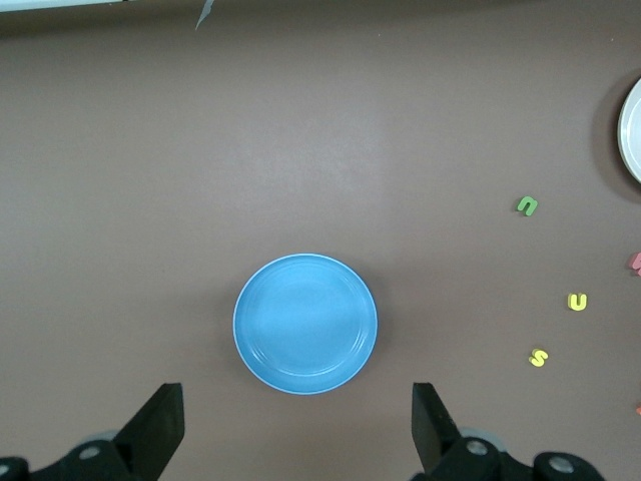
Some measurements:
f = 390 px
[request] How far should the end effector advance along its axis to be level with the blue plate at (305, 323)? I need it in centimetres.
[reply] 38.0
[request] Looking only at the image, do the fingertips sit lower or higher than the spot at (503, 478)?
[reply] higher
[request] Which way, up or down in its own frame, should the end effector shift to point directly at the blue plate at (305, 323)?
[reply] down
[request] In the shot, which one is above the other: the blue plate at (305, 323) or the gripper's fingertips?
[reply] the blue plate at (305, 323)
